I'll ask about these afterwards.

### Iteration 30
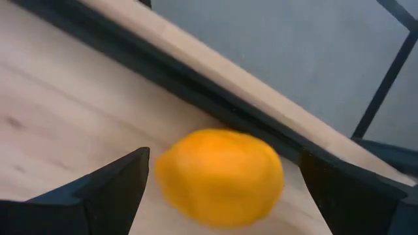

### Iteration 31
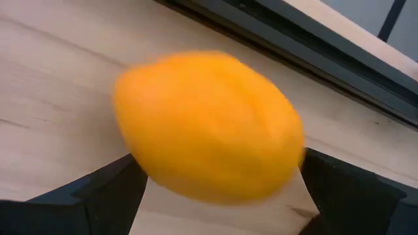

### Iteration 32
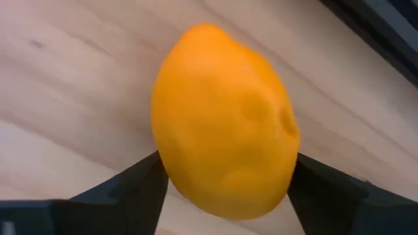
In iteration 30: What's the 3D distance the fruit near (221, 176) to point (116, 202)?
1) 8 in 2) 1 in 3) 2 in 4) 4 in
3)
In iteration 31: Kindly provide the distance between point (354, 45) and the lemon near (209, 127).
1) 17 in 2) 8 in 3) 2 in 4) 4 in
4)
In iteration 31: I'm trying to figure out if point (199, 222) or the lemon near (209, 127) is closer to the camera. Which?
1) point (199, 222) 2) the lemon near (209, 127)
2)
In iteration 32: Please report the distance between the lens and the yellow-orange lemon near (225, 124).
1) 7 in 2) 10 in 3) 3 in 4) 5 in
3)
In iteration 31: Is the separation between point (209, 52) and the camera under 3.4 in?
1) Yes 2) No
2)
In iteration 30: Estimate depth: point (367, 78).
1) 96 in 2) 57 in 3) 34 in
3)
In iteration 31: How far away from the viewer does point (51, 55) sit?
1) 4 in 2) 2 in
1)
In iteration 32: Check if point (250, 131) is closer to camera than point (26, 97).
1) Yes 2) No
1)
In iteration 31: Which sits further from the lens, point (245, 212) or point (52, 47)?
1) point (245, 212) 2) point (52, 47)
1)
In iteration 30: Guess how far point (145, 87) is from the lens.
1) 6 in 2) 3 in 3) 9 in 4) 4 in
1)
